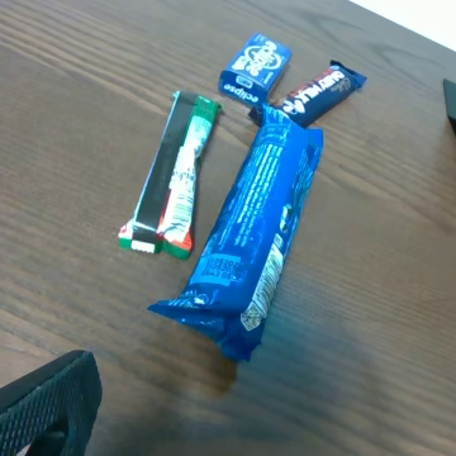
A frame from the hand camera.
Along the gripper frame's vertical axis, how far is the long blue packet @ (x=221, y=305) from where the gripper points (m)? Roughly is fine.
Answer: 0.04 m down
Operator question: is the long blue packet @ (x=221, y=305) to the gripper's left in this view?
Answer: yes
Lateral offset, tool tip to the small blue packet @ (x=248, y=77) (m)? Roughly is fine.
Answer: 0.03 m left
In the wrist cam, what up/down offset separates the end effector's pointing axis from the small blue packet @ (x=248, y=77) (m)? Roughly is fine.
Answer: 0.04 m up
